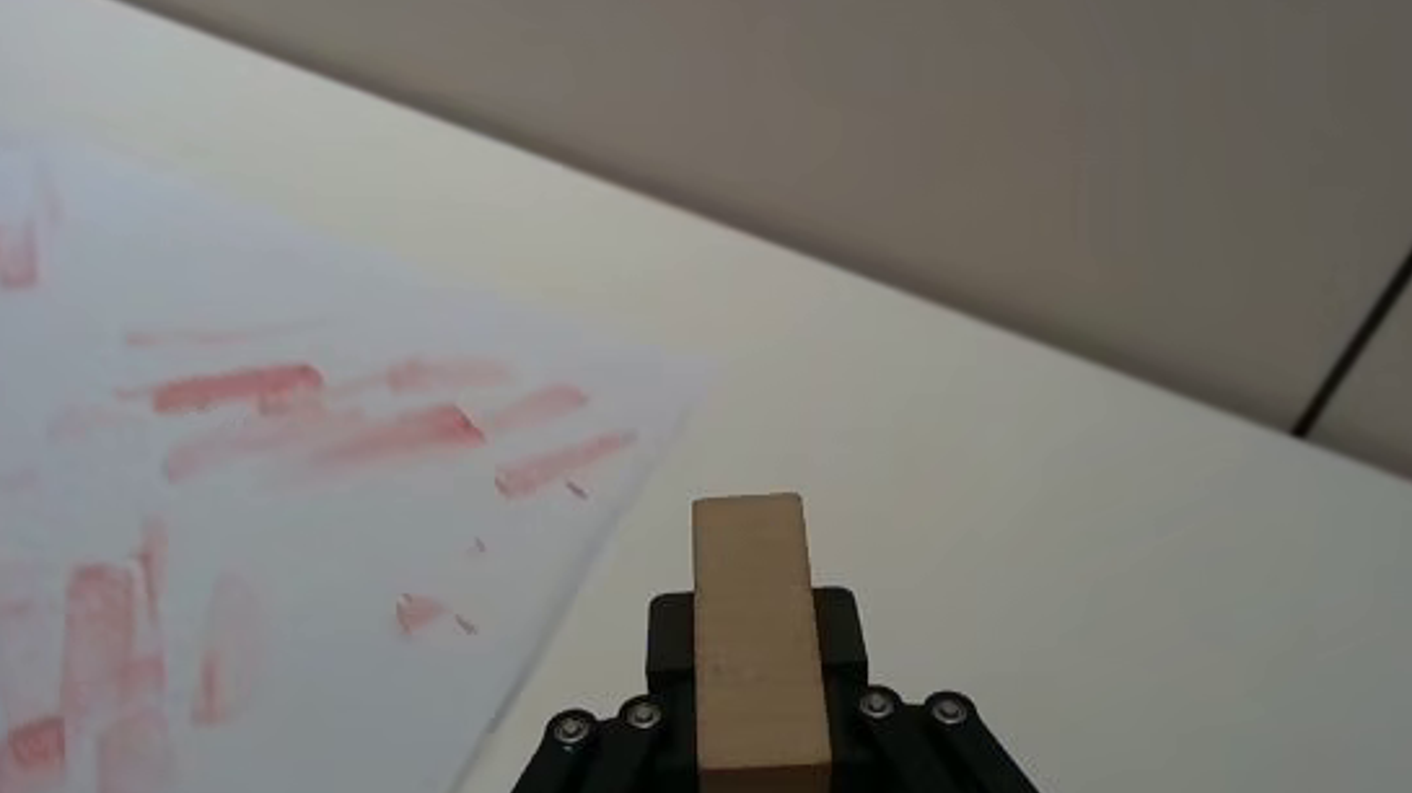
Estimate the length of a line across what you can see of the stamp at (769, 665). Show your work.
Physical size ≈ 1.8 cm
Endpoints: (694, 673), (823, 660)
Size in the image = √((823 - 694)² + (673 - 660)²) = 130 px
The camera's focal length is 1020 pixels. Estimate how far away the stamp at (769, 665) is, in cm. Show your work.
Distance from the camera = focal length × physical size / size in the image = 1020 × 1.8 / 130 = 14.1 cm
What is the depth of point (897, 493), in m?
0.302
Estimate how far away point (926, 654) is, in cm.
26.5
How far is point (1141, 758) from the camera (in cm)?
25.4
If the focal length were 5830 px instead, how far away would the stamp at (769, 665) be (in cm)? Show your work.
Distance from the camera = focal length × physical size / size in the image = 5830 × 1.8 / 130 = 80.7 cm
